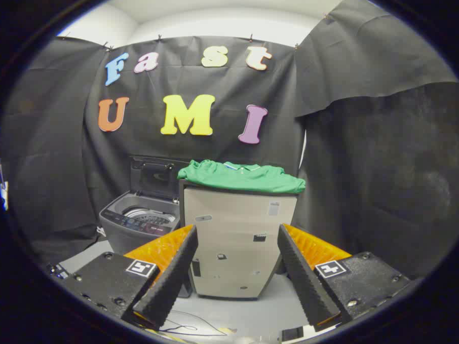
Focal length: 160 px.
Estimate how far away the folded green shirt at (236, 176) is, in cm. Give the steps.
True span ≈ 41.5 cm
Edges: (178, 171), (305, 182)
Span in the image = sqrt((305 - 178)^2 + (182 - 171)^2) = 127 px
Distance from the camera = focal length * true span / span in the image = 160 * 41.5 / 127 = 52.3 cm
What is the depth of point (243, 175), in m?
0.577
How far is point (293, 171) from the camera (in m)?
1.070
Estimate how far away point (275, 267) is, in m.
0.562
